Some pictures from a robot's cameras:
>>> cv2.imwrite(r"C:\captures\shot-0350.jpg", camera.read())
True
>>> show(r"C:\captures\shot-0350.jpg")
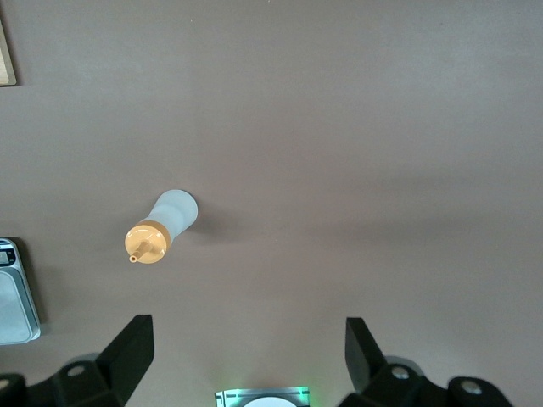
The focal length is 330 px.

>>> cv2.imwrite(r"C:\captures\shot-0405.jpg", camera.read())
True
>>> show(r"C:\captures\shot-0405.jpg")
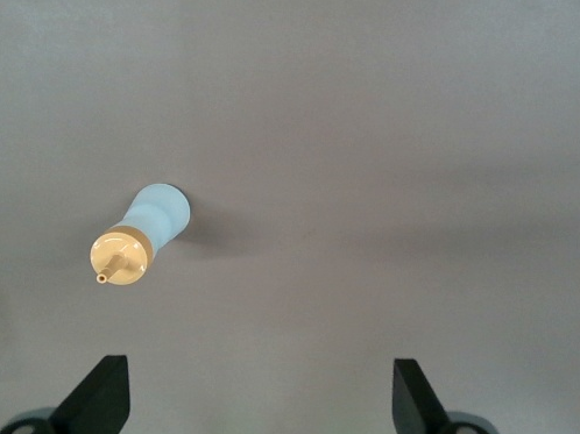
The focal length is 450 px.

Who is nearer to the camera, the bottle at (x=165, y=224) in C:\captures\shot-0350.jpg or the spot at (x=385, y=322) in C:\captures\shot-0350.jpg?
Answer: Between the bottle at (x=165, y=224) in C:\captures\shot-0350.jpg and the spot at (x=385, y=322) in C:\captures\shot-0350.jpg, the lens is nearest to the bottle at (x=165, y=224) in C:\captures\shot-0350.jpg.
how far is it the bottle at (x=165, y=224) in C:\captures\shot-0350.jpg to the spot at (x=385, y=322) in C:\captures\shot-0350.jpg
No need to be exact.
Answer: The real-world distance between the bottle at (x=165, y=224) in C:\captures\shot-0350.jpg and the spot at (x=385, y=322) in C:\captures\shot-0350.jpg is approximately 46 cm.
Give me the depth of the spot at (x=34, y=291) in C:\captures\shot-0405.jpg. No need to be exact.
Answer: The distance between the lens and the spot at (x=34, y=291) in C:\captures\shot-0405.jpg is 60 cm.
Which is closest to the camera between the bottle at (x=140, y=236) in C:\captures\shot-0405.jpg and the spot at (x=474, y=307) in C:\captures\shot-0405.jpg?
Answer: The nearer to the camera, of the bottle at (x=140, y=236) in C:\captures\shot-0405.jpg and the spot at (x=474, y=307) in C:\captures\shot-0405.jpg, is the bottle at (x=140, y=236) in C:\captures\shot-0405.jpg.
